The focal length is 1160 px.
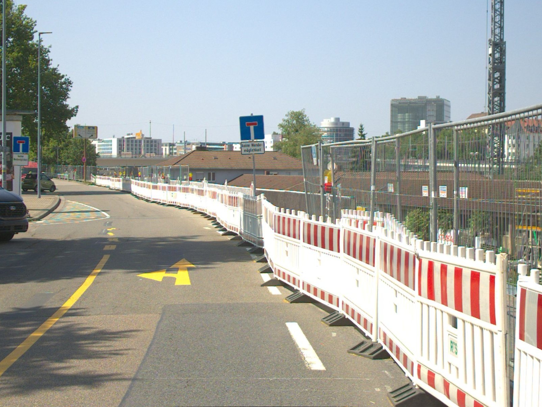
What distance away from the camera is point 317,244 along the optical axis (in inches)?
545

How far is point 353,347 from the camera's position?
35.5ft

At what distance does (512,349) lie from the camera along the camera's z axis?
5816mm

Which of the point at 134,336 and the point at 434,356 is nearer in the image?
the point at 434,356

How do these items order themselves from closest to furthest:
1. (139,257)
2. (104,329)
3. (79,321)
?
(104,329) < (79,321) < (139,257)

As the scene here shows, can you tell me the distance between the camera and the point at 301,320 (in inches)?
503

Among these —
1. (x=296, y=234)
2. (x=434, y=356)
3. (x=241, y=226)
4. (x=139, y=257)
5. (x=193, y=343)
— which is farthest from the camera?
(x=241, y=226)

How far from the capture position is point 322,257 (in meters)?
13.7

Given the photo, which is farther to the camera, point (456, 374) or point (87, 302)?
point (87, 302)

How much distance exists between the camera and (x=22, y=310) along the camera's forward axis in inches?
561

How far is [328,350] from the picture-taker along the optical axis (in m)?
10.4

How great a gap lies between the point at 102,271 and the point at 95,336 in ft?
25.7

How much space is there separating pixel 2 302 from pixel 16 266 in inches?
239

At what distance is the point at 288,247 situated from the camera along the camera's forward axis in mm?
16108

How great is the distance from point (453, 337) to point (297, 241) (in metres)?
8.01

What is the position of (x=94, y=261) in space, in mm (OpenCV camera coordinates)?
(-3293, 1071, 21609)

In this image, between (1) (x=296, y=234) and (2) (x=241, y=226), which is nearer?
(1) (x=296, y=234)

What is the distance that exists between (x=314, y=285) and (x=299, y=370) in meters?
4.85

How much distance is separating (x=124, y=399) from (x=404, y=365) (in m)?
2.15

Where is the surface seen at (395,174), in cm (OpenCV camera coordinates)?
(133, -31, 1245)

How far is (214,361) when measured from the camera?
9.79m

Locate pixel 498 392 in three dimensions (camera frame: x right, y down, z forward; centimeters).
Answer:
(118, 98, 607)

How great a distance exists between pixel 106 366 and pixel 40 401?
5.18 ft
